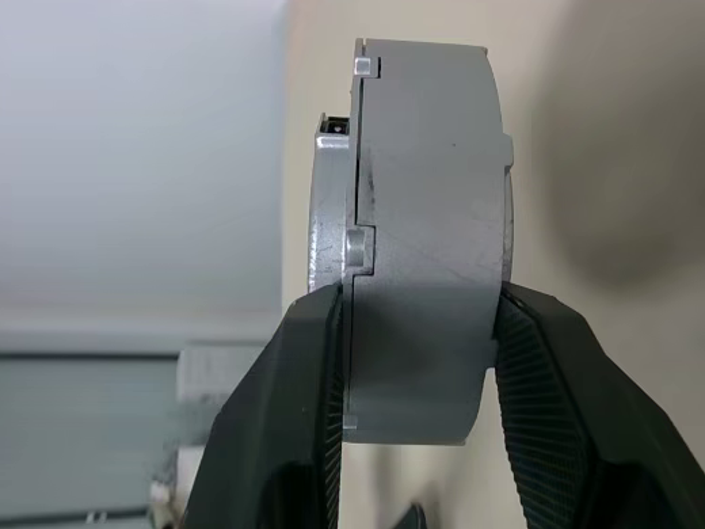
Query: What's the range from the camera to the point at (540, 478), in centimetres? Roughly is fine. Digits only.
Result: 7
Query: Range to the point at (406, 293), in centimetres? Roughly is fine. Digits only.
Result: 9
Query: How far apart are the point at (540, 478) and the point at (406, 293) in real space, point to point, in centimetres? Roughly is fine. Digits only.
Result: 3
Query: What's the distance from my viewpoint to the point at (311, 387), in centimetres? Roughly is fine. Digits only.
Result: 7
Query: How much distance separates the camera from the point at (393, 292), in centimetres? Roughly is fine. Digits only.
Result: 9
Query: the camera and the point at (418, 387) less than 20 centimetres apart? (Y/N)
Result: Y
